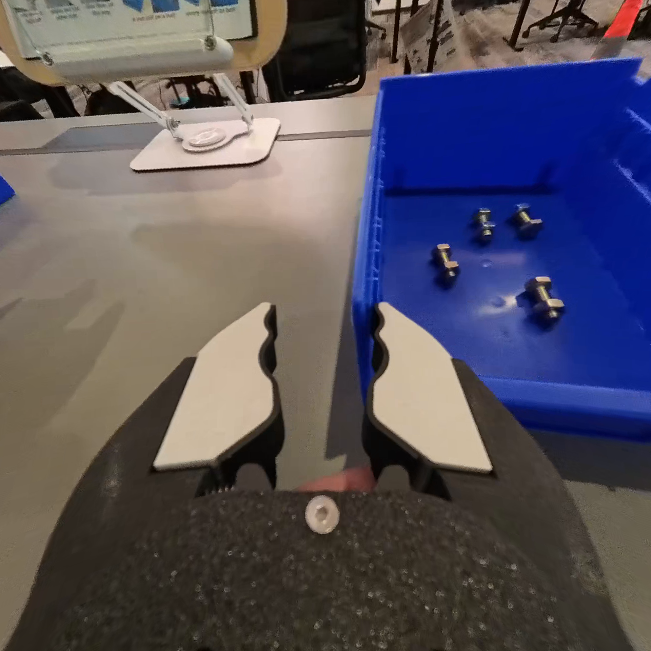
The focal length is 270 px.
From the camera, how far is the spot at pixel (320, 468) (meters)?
0.167 meters
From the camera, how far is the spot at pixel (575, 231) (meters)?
0.260 meters
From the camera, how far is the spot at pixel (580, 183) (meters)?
0.269 meters
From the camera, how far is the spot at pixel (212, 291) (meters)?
0.262 meters
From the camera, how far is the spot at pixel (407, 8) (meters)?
3.717 meters
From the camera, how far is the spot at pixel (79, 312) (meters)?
0.262 meters
